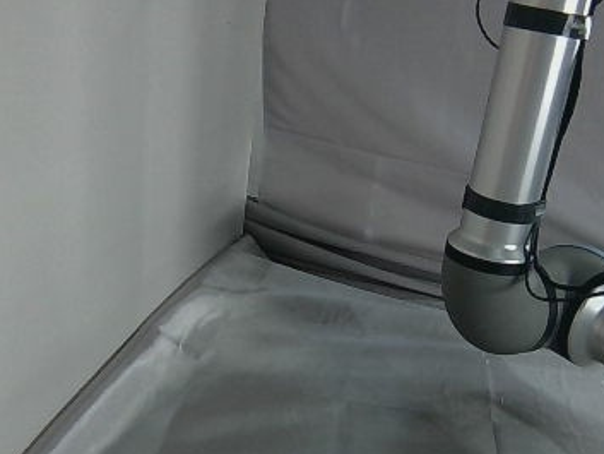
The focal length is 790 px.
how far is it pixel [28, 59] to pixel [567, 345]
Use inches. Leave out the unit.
24.4
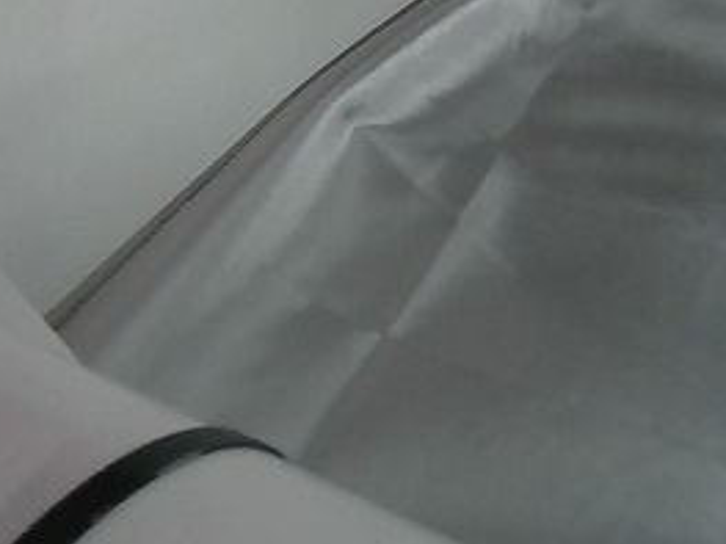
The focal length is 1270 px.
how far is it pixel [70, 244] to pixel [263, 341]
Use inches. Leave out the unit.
3.8
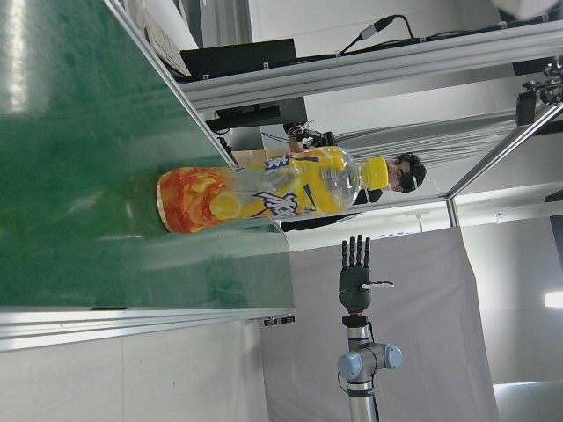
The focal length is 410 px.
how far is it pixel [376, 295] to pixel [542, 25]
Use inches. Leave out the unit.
51.4
